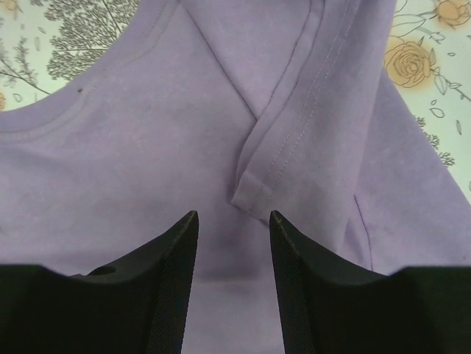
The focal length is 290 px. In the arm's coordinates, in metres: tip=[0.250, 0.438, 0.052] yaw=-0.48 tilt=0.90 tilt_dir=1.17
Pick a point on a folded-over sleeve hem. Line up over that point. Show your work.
Folded-over sleeve hem: pixel (283, 156)
Where the gripper would land: (239, 212)
Gap right in the image: about 0.028 m
Gap up in the image: about 0.034 m
Image right, in the arm's axes = (cos(yaw), sin(yaw)) = (cos(-0.48), sin(-0.48)) = (0.887, -0.462)
Image up, in the arm's axes = (-sin(yaw), cos(yaw)) = (0.462, 0.887)
Move = gap right * image right + gap up * image up = 0.028 * (0.887, -0.462) + 0.034 * (0.462, 0.887) = (0.041, 0.017) m
Goal = tip + move = (0.250, 0.438) + (0.041, 0.017) = (0.291, 0.455) m
Length of the move = sqrt(0.041^2 + 0.017^2) = 0.044 m
Lined up already (within 0.02 m)? 0.044 >= 0.02, so no
